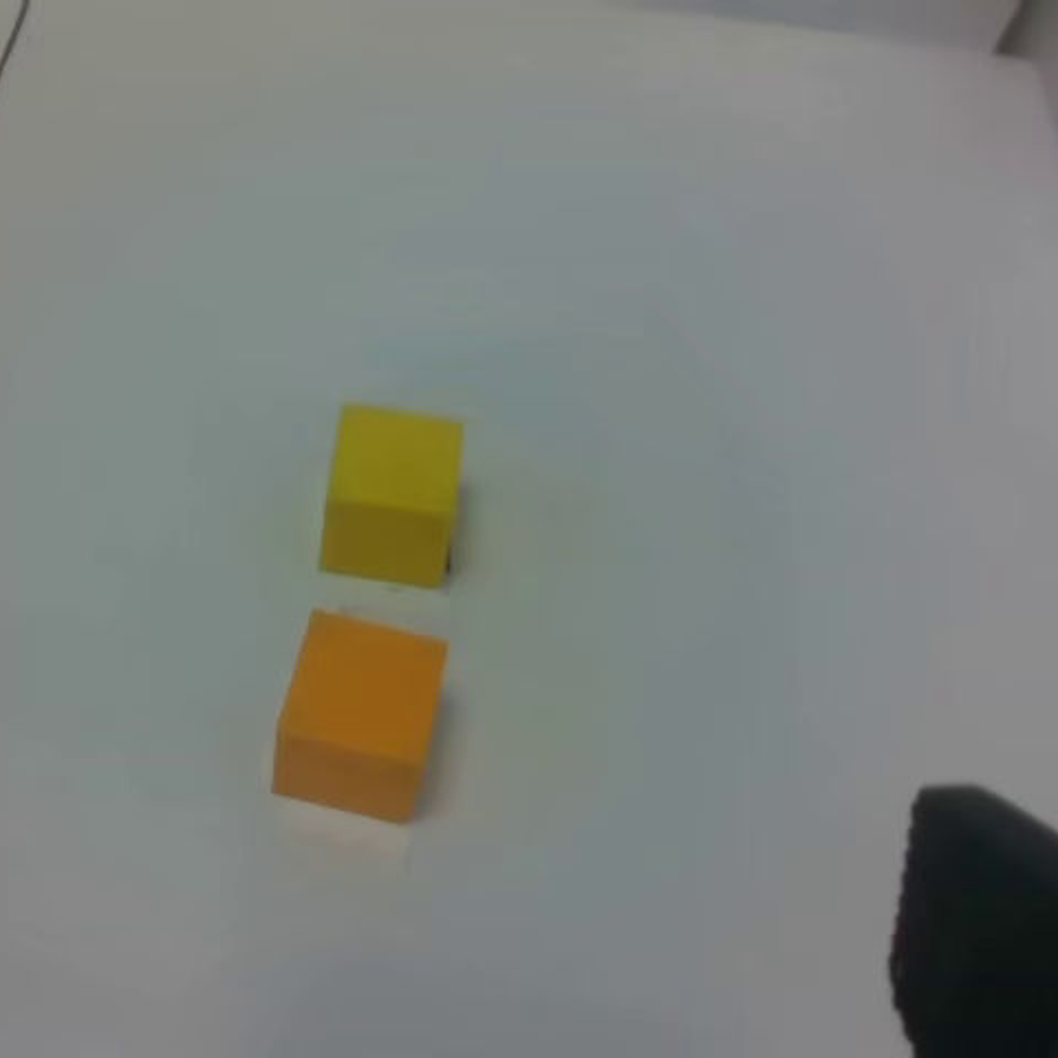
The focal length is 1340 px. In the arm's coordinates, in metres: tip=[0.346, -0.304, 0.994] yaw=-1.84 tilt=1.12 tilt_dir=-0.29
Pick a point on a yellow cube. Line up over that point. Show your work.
Yellow cube: pixel (393, 486)
Where the gripper would land: below the image
Error right in the image: about 0.024 m
Error up in the image: about 0.225 m
Image right, in the arm's axes = (cos(yaw), sin(yaw)) = (cos(-1.84), sin(-1.84)) = (-0.266, -0.964)
Image up, in the arm's axes = (-sin(yaw), cos(yaw)) = (0.964, -0.266)
Move = error right * image right + error up * image up = 0.024 * (-0.266, -0.964) + 0.225 * (0.964, -0.266) = (0.211, -0.083) m
Target = tip + move = (0.346, -0.304) + (0.211, -0.083) = (0.557, -0.387) m
Distance to move = sqrt(0.211^2 + (-0.083)^2) = 0.227 m
Lined up to begin with (within 0.02 m)? 0.227 >= 0.02, so no
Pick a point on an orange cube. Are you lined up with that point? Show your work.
Orange cube: pixel (364, 695)
Where the gripper would land: below the image
Error right in the image: about 0.015 m
Error up in the image: about 0.152 m
Image right, in the arm's axes = (cos(yaw), sin(yaw)) = (cos(-1.84), sin(-1.84)) = (-0.266, -0.964)
Image up, in the arm's axes = (-sin(yaw), cos(yaw)) = (0.964, -0.266)
Move = error right * image right + error up * image up = 0.015 * (-0.266, -0.964) + 0.152 * (0.964, -0.266) = (0.143, -0.055) m
Target = tip + move = (0.346, -0.304) + (0.143, -0.055) = (0.489, -0.359) m
Distance to move = sqrt(0.143^2 + (-0.055)^2) = 0.153 m
Lined up (within 0.02 m)? 0.153 >= 0.02, so no
